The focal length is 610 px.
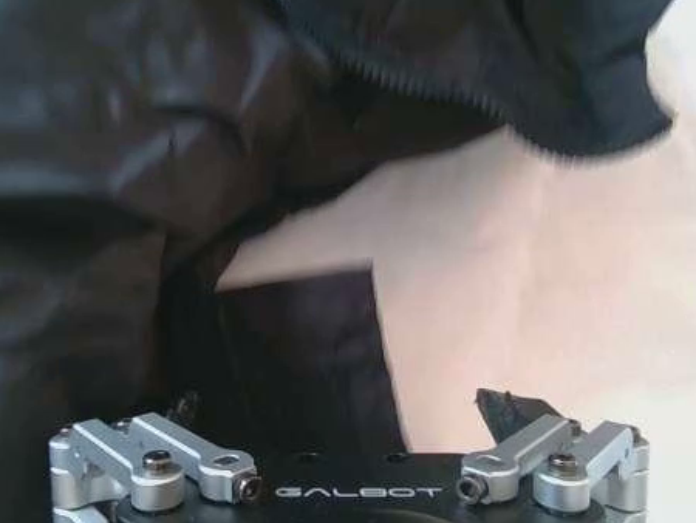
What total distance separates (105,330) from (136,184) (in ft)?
0.14

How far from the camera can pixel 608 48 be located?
279 millimetres

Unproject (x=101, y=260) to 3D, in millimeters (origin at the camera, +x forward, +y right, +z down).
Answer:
(171, -72, 0)

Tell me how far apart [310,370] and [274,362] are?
13 mm

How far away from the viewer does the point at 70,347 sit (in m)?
0.17

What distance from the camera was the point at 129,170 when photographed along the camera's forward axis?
0.18 meters

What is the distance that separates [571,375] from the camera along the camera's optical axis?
301 millimetres

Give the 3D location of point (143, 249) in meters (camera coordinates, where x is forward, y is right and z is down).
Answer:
(0.181, -0.063, -0.004)

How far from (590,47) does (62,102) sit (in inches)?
9.10

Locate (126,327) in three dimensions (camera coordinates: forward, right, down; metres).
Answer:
(0.177, -0.067, 0.020)

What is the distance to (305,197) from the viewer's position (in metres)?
0.30

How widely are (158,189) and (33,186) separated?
3.6cm

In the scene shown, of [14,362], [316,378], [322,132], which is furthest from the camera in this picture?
[322,132]

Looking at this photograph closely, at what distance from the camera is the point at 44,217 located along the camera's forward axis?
0.17m

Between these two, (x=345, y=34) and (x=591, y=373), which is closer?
(x=345, y=34)

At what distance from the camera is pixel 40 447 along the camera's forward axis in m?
0.16

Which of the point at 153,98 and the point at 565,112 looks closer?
the point at 153,98

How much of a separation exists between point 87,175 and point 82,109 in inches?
0.92

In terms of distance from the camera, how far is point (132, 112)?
0.18 meters

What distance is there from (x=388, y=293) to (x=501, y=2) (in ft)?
0.44

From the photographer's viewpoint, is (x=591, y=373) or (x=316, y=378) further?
(x=591, y=373)

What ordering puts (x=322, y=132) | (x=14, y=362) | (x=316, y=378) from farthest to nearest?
(x=322, y=132) → (x=316, y=378) → (x=14, y=362)

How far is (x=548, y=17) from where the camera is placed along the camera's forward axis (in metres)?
0.30
